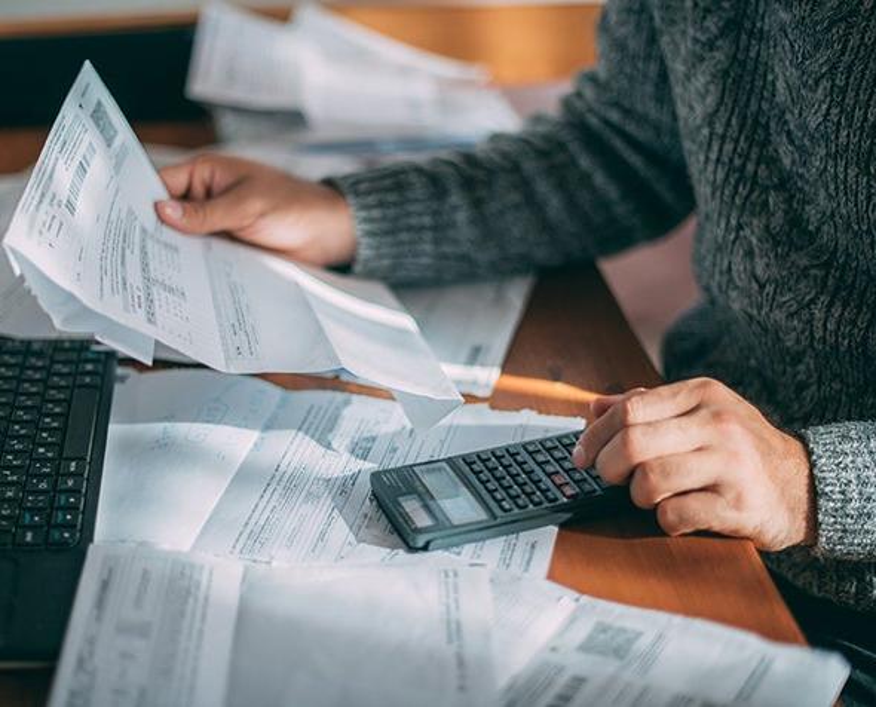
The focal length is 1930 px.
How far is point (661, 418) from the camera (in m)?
1.05
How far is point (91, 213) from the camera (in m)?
1.11
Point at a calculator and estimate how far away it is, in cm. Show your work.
Location: (493, 492)
Edges: (380, 507), (624, 489)
Apparent size = √((624 − 380)² + (507 − 489)²) = 245 px
Actual size ≈ 13.5 cm
Depth = focal length × actual size / apparent size = 1930 × 13.5 / 245 = 106.3 cm
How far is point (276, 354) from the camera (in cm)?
113.9
